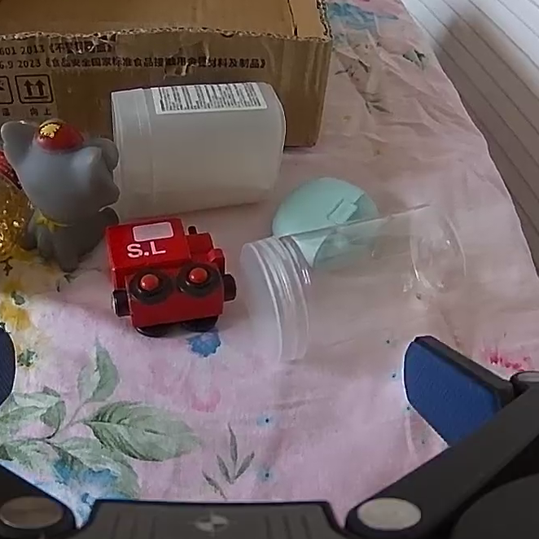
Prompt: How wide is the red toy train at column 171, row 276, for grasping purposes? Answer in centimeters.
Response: The red toy train at column 171, row 276: about 5.0 cm.

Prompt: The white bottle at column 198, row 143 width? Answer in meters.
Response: Roughly 0.082 m.

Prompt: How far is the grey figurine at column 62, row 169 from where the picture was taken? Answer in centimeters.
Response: It's roughly 25.9 cm from the lens.

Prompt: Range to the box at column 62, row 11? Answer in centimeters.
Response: 46.2 cm, roughly.

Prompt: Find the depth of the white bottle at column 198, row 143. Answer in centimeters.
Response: Roughly 29.1 cm from the viewpoint.

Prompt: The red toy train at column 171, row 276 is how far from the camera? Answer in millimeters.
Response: Estimated at 262 mm.

